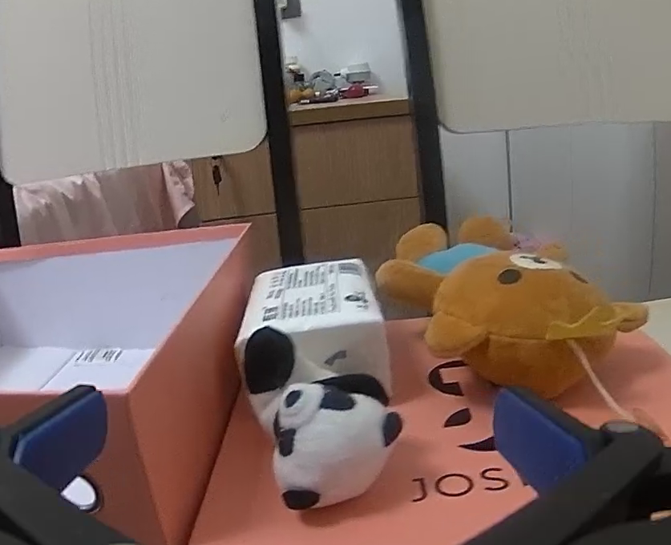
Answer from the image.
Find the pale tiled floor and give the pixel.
Can't see any pale tiled floor.

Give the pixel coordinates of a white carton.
(322, 308)

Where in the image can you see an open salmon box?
(171, 372)

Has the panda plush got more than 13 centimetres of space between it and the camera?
Yes.

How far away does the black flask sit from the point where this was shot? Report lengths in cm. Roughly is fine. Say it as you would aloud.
No black flask in view.

